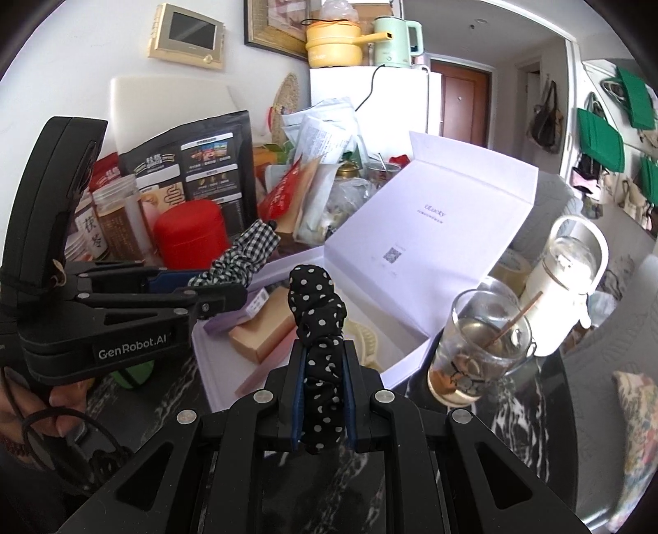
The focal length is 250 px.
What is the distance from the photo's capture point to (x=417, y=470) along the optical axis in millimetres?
44

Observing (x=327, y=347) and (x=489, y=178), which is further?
(x=489, y=178)

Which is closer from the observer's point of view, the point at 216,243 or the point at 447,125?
the point at 216,243

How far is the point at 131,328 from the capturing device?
75 millimetres

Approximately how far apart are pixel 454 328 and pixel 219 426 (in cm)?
19.0

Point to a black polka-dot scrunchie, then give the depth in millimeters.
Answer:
[318,324], 113 millimeters

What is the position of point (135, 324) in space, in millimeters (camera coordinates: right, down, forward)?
(-73, 17, 78)

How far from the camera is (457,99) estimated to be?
2.508m

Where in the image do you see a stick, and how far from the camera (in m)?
[517,317], 0.189 m

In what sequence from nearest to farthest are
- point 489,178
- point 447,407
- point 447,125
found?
point 447,407, point 489,178, point 447,125

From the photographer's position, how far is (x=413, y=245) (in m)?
0.302

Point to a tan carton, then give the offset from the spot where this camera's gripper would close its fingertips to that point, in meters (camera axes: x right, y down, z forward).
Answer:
[263, 333], offset (-0.069, 0.023, 0.146)

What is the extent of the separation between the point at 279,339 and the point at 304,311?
17.9 centimetres

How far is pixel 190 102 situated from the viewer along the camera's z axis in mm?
408

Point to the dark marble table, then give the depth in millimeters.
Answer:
(312,493), 169 millimeters

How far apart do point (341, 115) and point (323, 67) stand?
1.663 feet

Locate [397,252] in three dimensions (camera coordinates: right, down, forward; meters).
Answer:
(0.093, -0.036, 0.309)

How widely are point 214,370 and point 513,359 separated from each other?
31.2 cm

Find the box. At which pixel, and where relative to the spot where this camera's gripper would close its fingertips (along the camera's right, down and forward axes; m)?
(411, 362), offset (0.089, 0.047, 0.109)

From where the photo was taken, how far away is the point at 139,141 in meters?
0.325

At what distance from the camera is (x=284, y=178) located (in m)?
0.450

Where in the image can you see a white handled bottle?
(564, 287)

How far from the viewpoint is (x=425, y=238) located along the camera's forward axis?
0.296 m
